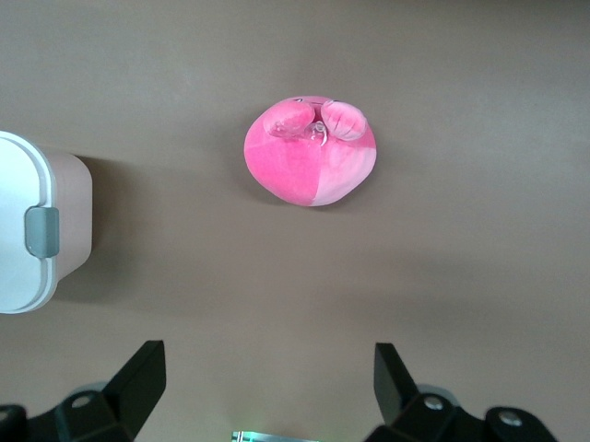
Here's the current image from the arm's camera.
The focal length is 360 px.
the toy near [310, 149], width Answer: 17.8cm.
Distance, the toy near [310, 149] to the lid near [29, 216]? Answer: 36.0cm.
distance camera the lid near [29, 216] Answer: 44.2cm.
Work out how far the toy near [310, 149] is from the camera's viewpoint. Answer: 43.1cm.
